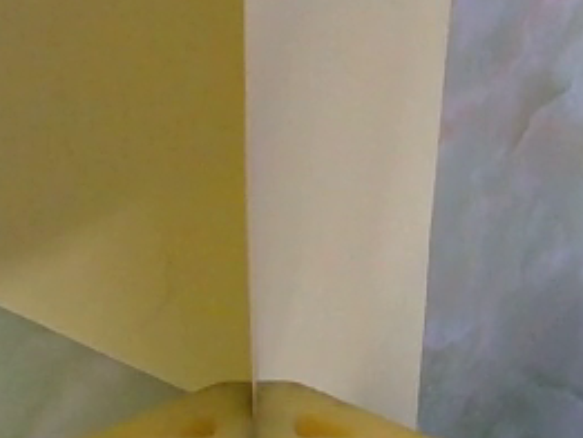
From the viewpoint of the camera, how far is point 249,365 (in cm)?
9.3

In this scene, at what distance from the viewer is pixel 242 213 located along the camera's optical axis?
0.08 metres

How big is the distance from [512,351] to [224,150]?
182mm

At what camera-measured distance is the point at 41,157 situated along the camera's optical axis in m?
0.09

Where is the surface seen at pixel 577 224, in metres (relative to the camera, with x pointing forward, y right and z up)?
(0.252, 0.079, -0.001)

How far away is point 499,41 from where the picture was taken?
0.605 ft

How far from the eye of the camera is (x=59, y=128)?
0.290ft

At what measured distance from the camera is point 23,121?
0.295ft

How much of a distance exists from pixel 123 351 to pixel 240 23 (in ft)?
0.14

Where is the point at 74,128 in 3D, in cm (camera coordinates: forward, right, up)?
(8.8, -2.2, 0.9)

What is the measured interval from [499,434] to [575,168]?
3.07 inches

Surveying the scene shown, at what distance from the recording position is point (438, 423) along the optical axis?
8.88 inches

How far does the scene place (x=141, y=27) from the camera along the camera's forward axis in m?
0.08

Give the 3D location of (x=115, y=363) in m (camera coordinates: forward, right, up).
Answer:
(0.131, -0.026, -0.021)

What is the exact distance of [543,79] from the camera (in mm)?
206

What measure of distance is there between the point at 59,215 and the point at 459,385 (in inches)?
6.07
